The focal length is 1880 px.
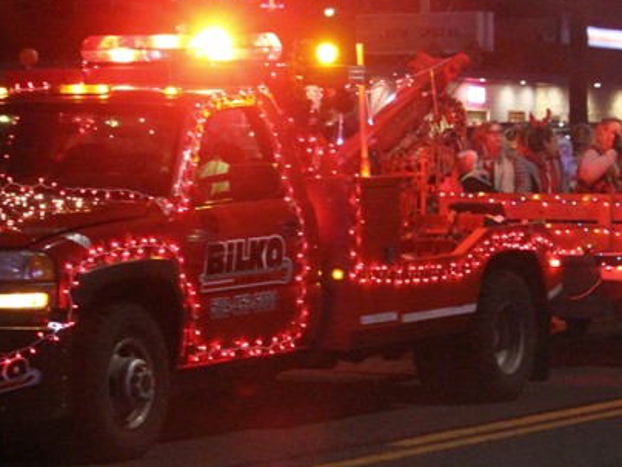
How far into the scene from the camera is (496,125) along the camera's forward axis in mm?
16015

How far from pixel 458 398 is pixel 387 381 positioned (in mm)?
1403

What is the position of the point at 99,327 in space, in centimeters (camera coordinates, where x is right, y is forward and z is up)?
(-103, 913, -46)

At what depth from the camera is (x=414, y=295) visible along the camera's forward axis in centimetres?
1148

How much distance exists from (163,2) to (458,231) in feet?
10.9

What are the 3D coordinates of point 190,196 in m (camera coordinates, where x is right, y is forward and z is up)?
(-0.64, 9.87, 0.19)

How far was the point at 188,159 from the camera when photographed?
10004 millimetres

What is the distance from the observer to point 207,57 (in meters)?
11.5

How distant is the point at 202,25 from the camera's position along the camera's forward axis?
12.6 metres

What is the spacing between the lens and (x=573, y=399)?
486 inches

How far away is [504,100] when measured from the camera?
2056 inches

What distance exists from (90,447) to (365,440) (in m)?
1.92

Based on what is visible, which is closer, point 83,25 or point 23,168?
point 23,168

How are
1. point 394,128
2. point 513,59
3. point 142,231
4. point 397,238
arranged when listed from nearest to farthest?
1. point 142,231
2. point 397,238
3. point 394,128
4. point 513,59

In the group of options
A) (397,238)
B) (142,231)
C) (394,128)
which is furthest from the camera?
(394,128)

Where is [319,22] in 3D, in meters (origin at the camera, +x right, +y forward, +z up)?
(0.06, 12.48, 1.40)

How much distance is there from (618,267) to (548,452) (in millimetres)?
4401

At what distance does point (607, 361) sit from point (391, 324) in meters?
4.14

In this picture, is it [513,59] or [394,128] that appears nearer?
[394,128]

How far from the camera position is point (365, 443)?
34.0 feet

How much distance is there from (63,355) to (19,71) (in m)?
2.96

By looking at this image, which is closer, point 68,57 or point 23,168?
point 23,168

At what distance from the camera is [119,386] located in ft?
30.6
